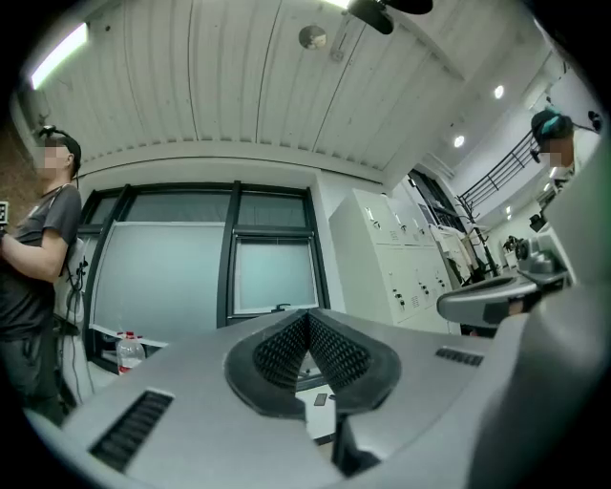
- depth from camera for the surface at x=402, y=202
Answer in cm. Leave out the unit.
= 115.4
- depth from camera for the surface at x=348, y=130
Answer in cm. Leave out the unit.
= 153.4
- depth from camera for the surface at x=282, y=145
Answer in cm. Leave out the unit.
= 162.4
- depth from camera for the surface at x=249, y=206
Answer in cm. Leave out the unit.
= 171.3
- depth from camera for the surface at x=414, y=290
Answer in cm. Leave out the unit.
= 72.3
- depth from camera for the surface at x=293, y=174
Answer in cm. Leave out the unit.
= 168.5
